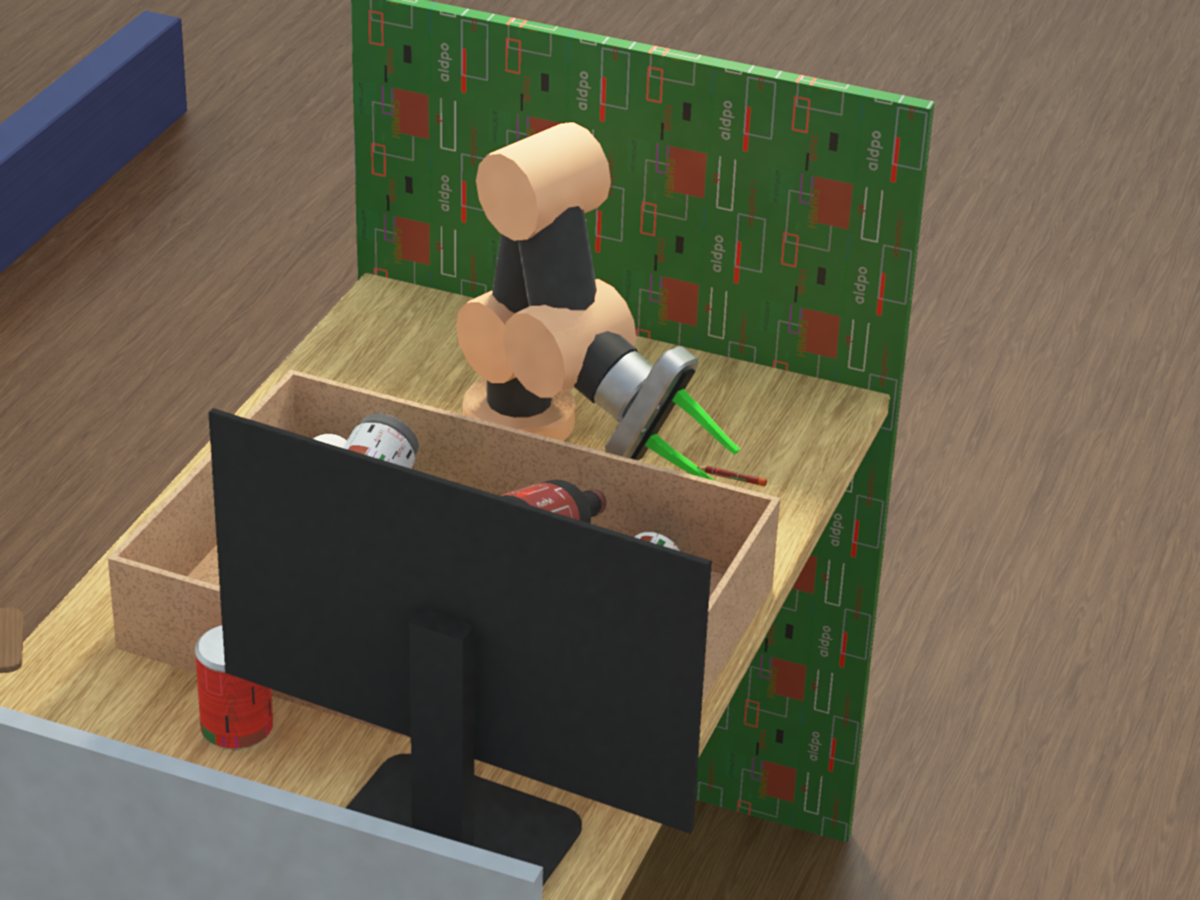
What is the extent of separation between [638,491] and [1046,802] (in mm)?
1120

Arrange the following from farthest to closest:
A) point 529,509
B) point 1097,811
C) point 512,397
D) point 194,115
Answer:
point 194,115
point 1097,811
point 512,397
point 529,509

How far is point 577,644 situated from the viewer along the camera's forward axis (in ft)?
7.793

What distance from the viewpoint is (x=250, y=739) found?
2681 mm

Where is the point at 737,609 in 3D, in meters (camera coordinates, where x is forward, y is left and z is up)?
(2.816, -0.146, -0.170)

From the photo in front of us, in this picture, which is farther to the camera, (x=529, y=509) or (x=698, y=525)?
(x=698, y=525)

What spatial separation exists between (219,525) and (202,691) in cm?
23.5

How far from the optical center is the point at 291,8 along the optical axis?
5.847 meters

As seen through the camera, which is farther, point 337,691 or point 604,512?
point 604,512

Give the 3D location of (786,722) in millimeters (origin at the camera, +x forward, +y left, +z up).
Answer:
(3613, -255, -372)

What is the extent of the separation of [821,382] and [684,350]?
0.395 meters

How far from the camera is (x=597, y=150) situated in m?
2.963

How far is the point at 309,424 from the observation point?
10.097ft

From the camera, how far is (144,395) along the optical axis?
4.560 m

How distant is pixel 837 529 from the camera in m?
3.408

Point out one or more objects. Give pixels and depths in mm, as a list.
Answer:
- monitor [462,638]: 2401 mm

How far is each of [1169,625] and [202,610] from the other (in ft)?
6.234

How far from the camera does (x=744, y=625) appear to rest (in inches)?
112.70
